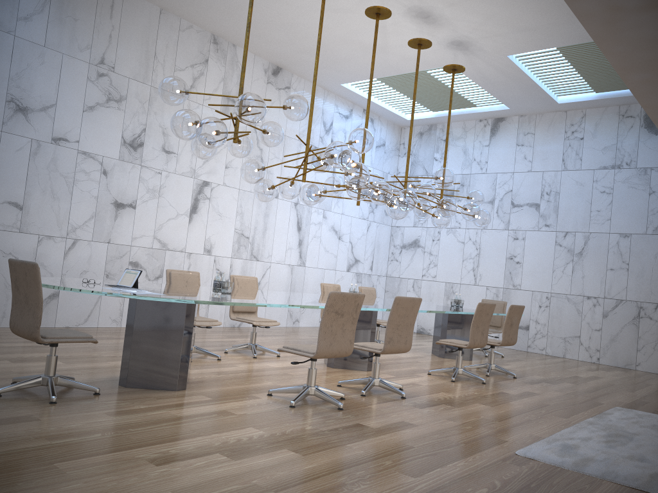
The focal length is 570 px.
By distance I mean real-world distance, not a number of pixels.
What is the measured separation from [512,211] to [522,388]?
19.8 feet

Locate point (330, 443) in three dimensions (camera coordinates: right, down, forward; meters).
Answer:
(0.01, 1.32, 3.82)

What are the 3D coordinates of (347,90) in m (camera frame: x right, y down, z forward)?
(0.38, -3.25, 11.90)

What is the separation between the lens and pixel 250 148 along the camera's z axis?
20.5 feet

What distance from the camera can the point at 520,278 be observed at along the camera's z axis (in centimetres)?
1193

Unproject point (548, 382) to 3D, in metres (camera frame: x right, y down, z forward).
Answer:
(2.95, 1.83, 7.66)

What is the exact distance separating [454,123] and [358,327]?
308 inches

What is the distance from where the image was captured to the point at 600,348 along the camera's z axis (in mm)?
10806

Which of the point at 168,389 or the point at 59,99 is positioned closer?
the point at 168,389

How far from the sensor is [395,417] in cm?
476

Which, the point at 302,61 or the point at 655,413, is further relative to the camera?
the point at 302,61

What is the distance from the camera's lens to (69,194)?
7948 millimetres

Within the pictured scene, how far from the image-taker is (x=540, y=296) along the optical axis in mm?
11619

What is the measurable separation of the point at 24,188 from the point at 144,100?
228 centimetres

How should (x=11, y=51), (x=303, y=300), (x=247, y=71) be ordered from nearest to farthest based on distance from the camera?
1. (x=303, y=300)
2. (x=11, y=51)
3. (x=247, y=71)

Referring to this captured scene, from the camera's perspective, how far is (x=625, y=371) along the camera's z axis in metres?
9.92

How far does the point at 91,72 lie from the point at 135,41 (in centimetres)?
93

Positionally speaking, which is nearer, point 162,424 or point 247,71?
point 162,424

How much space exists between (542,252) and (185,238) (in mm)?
7128

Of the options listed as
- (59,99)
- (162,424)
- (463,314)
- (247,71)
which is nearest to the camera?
(162,424)

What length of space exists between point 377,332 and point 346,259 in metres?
3.43

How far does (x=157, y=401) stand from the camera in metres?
4.45

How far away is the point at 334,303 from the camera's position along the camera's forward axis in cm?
478
